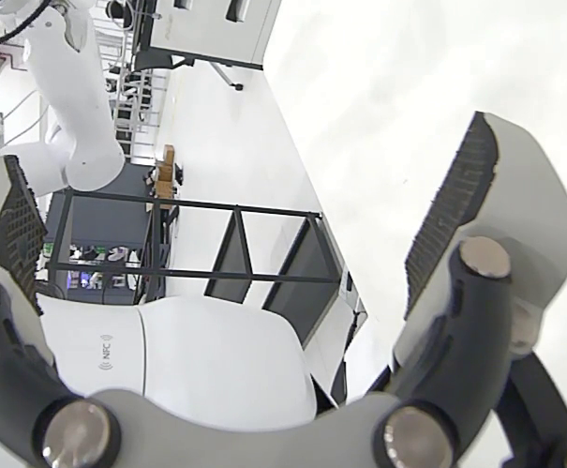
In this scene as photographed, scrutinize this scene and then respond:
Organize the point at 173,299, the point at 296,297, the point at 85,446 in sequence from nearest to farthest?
the point at 85,446
the point at 173,299
the point at 296,297

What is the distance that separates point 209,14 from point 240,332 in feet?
2.504

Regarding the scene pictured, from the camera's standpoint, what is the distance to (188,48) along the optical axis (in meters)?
1.042

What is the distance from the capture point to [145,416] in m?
0.066

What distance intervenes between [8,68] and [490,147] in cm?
724.4

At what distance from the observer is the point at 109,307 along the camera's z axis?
21.00 inches

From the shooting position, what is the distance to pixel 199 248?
3.859 meters

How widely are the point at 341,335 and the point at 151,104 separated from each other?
14.404 ft

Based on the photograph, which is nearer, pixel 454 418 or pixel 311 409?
pixel 454 418

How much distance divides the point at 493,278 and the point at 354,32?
0.500 meters

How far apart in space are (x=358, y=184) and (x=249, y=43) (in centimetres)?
72.1

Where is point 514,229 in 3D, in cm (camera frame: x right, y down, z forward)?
(4.1, -0.1, 8.4)

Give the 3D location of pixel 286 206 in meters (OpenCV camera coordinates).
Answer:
(-0.009, -0.134, 2.420)

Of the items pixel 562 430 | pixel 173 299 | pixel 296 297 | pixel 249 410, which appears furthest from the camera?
pixel 296 297

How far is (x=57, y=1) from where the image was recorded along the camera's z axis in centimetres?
43.8

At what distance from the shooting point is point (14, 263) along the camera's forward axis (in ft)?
0.297

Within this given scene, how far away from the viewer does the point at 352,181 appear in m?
0.509

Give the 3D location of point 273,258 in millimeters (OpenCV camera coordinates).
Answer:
(-81, 137, 2519)

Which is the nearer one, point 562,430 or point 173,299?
point 562,430

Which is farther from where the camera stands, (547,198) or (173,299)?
(173,299)

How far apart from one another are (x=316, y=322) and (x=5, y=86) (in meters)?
5.900

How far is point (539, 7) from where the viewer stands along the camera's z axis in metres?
0.290

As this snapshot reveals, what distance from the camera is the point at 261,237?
9.060 ft
